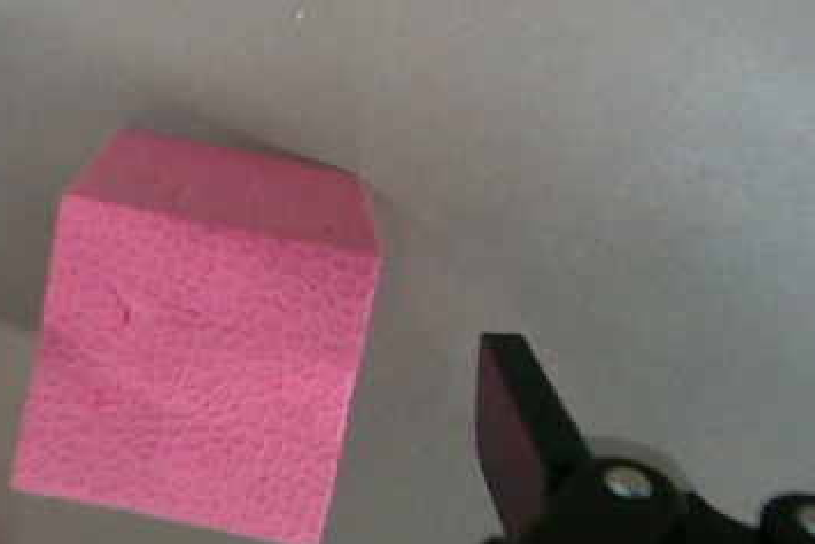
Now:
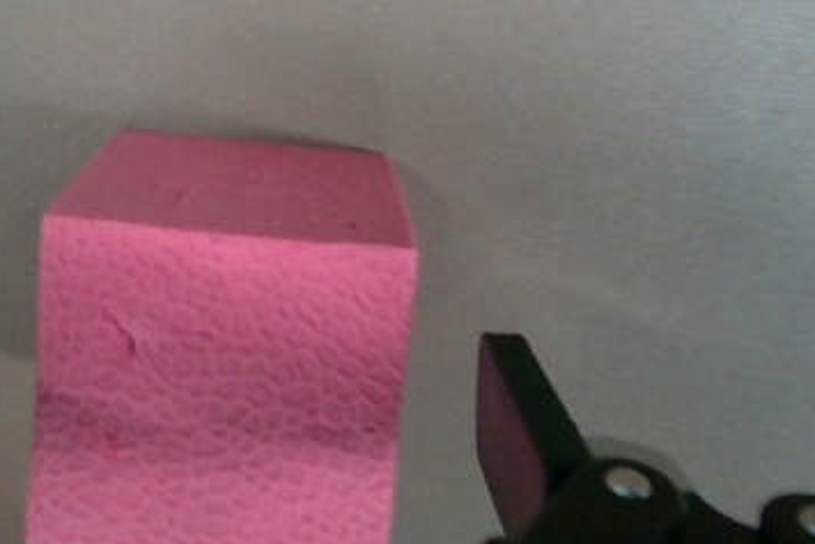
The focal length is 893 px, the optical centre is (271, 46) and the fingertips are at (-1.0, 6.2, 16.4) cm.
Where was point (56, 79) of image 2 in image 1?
[70, 75]
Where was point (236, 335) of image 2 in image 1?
[219, 314]
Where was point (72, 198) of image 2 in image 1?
[86, 182]
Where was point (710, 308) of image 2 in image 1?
[628, 339]
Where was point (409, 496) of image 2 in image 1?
[349, 472]
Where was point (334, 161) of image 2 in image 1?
[312, 175]
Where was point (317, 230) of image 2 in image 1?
[297, 232]
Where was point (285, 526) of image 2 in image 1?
[242, 485]
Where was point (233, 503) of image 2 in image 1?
[198, 461]
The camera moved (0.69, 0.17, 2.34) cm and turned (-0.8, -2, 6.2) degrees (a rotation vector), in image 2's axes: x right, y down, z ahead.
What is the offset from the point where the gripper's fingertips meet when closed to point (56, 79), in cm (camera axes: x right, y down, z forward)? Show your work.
Match in image 1: (70, 75)
Lens distortion: small
Without the rotation = (70, 75) rotated by (0.8, 2, -6.2) degrees = (106, 82)
Shift in x = 106 - 56 = 50 px
Pixels from centre = 106 - 271 = -165 px
Depth = (focal length * move right - pixels from centre * move ahead) / shift = (893 * 0.69 - (-165) * 2.34) / 50 = (616.17 - (-386.1)) / 50 = 1002.27 / 50 = 20.0 cm
Right of the camera = (x - centre x) * depth / focal length = (56 - 271) * 20.0 / 893 = -4.8 cm
Down from the camera = (y - centre y) * depth / focal length = (79 - 46) * 20.0 / 893 = 0.7 cm
Offset = (right, down, depth) - fingertips = (-4.8, 0.7, 20.0) - (-1.0, 6.2, 16.4) = (-3.8, -5.5, 3.6) cm
Between the fingers? no
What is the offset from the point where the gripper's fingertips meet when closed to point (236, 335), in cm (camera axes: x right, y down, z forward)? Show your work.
Match in image 1: (219, 314)
Lens distortion: small
Without the rotation = (219, 314) rotated by (0.8, 2, -6.2) degrees = (279, 303)
Shift in x = 279 - 236 = 43 px
Pixels from centre = 279 - 271 = 8 px
Depth = (focal length * move right - pixels from centre * move ahead) / shift = (893 * 0.69 - 8 * 2.34) / 43 = (616.17 - 18.72) / 43 = 597.45 / 43 = 13.9 cm
Right of the camera = (x - centre x) * depth / focal length = (236 - 271) * 13.9 / 893 = -0.5 cm
Down from the camera = (y - centre y) * depth / focal length = (335 - 46) * 13.9 / 893 = 4.5 cm
Offset = (right, down, depth) - fingertips = (-0.5, 4.5, 13.9) - (-1.0, 6.2, 16.4) = (0.5, -1.7, -2.5) cm
Between the fingers? no
